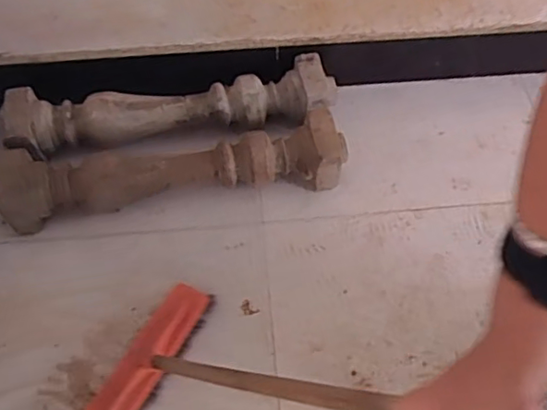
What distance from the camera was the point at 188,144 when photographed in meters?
1.106

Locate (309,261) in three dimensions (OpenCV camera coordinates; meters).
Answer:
(0.065, 0.101, 1.040)

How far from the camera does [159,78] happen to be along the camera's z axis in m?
1.133

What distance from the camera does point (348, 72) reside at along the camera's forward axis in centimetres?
118.7

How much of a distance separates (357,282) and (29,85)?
2.315ft

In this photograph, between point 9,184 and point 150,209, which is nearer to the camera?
point 9,184

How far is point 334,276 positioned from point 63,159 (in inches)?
21.46

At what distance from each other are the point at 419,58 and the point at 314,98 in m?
0.246

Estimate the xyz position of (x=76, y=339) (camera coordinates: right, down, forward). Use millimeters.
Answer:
(-323, 220, 962)

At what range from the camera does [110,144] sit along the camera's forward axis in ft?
3.633

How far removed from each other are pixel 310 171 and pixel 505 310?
2.264 feet

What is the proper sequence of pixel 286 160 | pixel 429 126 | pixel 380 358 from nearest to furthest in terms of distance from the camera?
pixel 380 358 < pixel 286 160 < pixel 429 126

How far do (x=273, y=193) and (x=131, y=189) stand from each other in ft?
0.838

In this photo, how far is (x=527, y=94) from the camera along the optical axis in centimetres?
121.6

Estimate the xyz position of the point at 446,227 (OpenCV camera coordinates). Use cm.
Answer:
(31.5, 4.1, 106.4)

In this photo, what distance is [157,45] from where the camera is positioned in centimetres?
110.1

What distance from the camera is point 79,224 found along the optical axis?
1.066m

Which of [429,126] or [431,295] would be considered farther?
[429,126]

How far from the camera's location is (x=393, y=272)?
3.339 feet

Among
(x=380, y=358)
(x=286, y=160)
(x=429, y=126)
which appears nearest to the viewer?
(x=380, y=358)

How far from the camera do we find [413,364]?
945 millimetres

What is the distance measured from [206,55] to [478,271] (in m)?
0.637

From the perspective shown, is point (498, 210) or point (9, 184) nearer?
point (9, 184)
